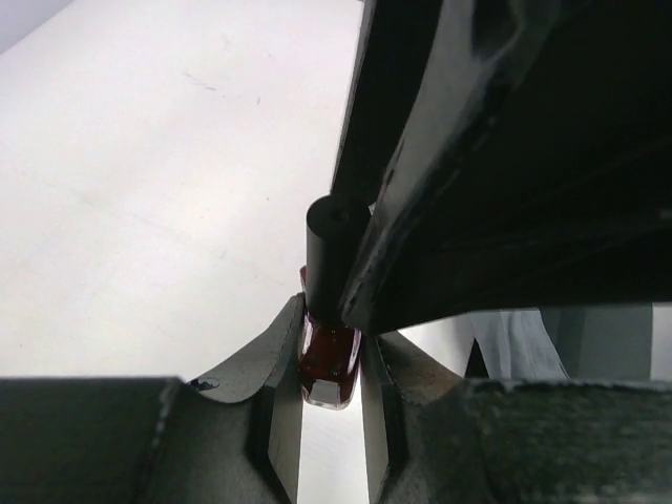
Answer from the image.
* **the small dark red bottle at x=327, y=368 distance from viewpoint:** 4.6 in
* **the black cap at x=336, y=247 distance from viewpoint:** 3.6 in
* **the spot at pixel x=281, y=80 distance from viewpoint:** 22.1 in
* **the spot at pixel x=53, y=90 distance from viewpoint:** 20.7 in
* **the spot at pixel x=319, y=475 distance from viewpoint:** 13.3 in
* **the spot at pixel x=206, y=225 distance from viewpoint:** 17.5 in
